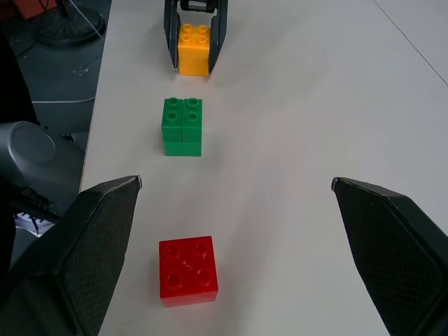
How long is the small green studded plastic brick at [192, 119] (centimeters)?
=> Around 3.4 centimeters, longest side.
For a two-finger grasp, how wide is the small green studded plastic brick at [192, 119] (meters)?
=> Around 0.015 meters across.
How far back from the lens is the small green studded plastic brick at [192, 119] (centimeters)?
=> Its depth is about 20.8 centimeters.
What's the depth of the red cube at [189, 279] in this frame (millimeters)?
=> Somewhere near 146 millimeters.
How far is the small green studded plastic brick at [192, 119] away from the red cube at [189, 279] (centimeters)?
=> About 11.4 centimeters, straight-line.
